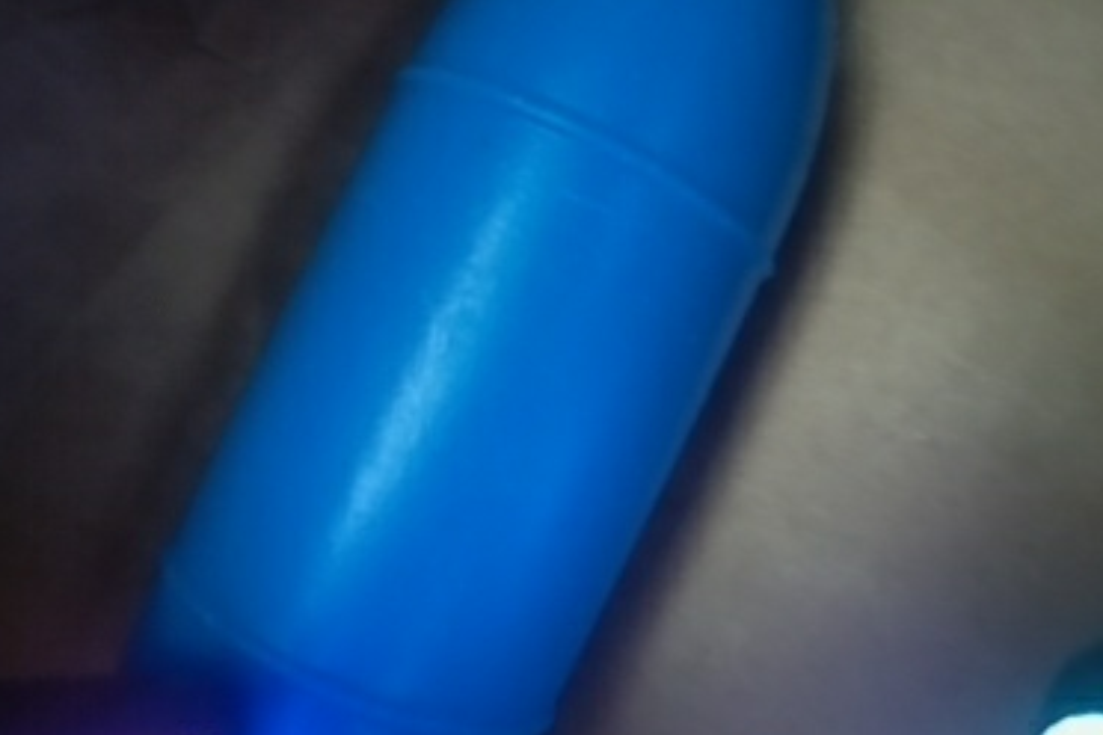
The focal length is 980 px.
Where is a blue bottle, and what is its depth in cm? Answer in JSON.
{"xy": [541, 262], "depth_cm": 7.0}
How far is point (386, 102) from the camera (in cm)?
8.3
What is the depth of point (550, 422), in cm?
7.0
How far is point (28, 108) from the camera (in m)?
0.071
